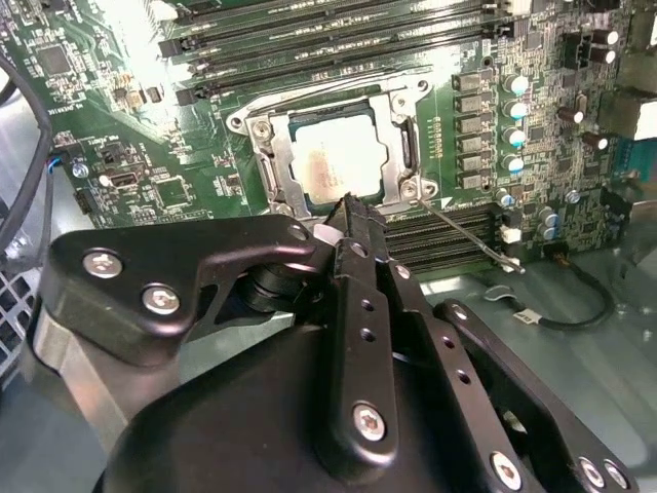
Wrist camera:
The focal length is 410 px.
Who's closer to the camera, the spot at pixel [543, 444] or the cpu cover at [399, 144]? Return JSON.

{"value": "spot at pixel [543, 444]"}

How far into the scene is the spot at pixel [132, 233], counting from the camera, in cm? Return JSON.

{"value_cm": 8.0}

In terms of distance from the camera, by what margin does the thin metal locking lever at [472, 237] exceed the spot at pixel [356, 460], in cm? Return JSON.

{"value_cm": 18.0}

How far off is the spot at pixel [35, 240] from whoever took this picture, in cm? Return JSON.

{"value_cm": 24.9}

